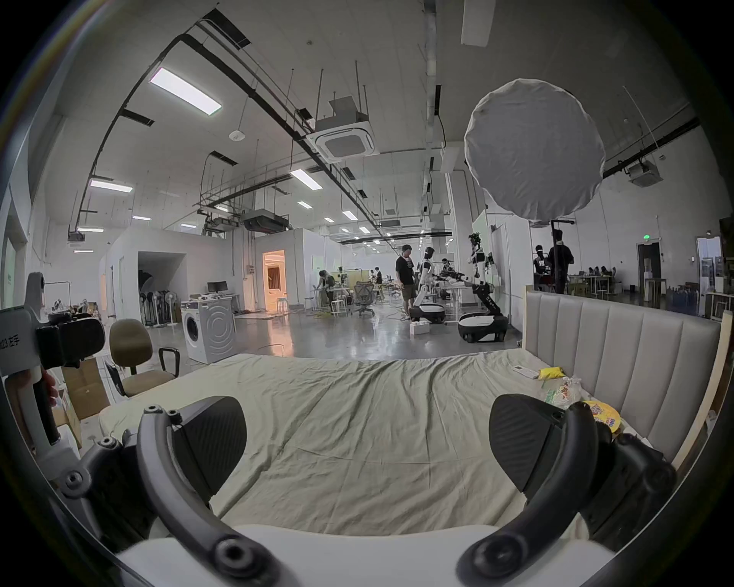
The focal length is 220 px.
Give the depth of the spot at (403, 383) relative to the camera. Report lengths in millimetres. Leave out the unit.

911

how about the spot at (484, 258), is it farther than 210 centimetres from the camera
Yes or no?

yes

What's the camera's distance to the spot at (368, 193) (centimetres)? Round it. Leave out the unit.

823

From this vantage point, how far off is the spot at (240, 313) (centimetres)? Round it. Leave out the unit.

698

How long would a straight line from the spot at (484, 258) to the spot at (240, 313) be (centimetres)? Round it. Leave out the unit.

764

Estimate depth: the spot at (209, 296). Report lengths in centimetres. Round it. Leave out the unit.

254

